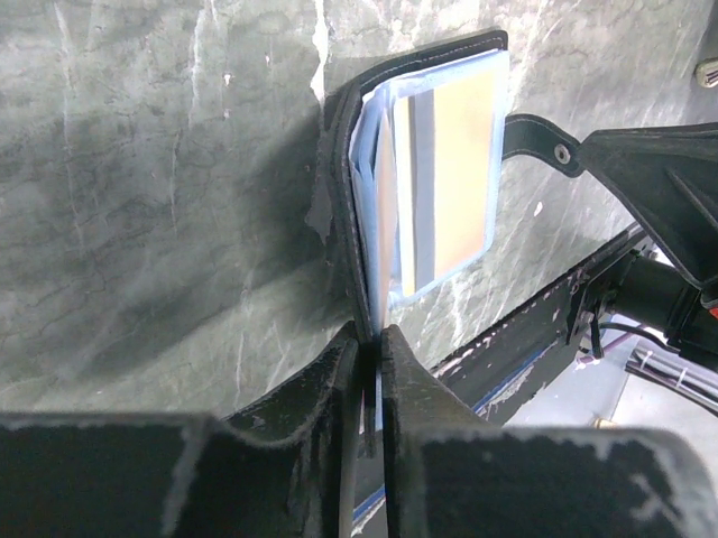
Of the point at [468, 92] and the point at [58, 462], the more distant from the viewpoint is the point at [468, 92].
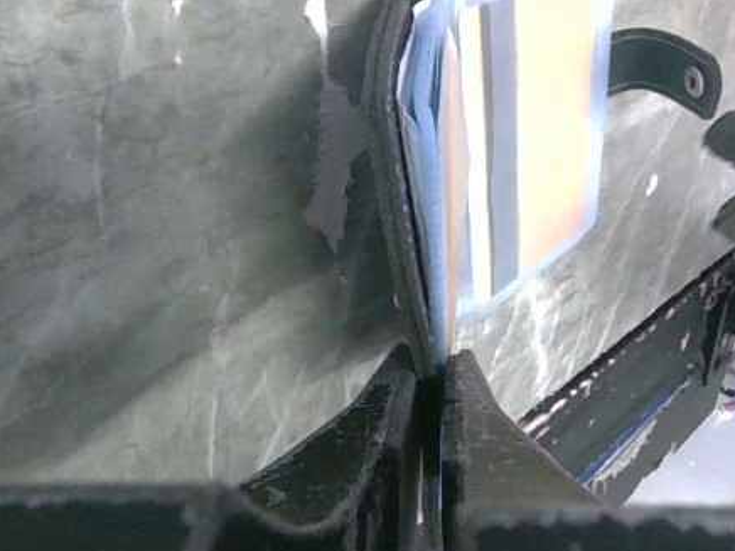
Of the point at [304, 474] and the point at [219, 159], the more distant from the viewpoint is the point at [219, 159].
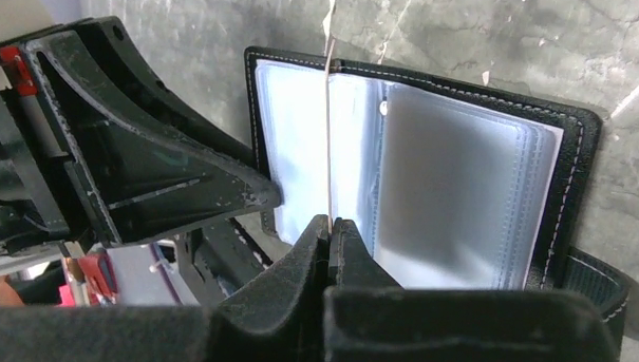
Of the point at [35, 93] and the point at [502, 278], the more distant from the viewpoint is the point at [35, 93].
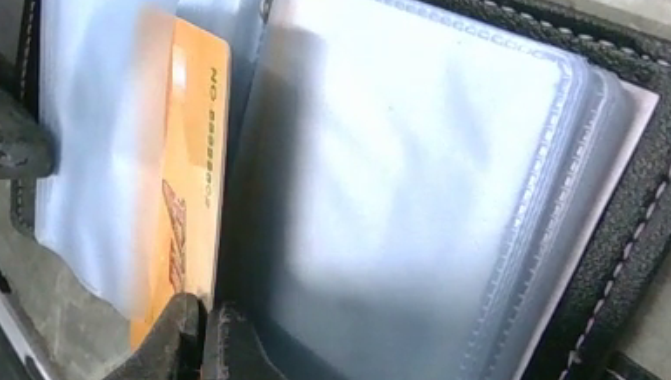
Of the point at [311, 323] and the point at [28, 373], the more distant from the viewpoint is the point at [28, 373].
